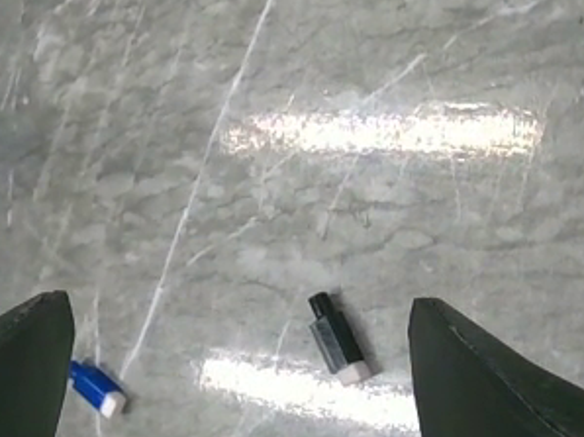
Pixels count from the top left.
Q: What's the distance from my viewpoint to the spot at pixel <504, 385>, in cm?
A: 9.7 cm.
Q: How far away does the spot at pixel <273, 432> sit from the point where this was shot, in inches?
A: 13.9 in.
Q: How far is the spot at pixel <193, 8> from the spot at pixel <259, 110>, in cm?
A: 6.9 cm.
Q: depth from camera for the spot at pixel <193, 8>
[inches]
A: 15.1 in.
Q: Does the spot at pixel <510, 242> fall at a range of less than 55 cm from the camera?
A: Yes.
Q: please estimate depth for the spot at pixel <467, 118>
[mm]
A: 310 mm.
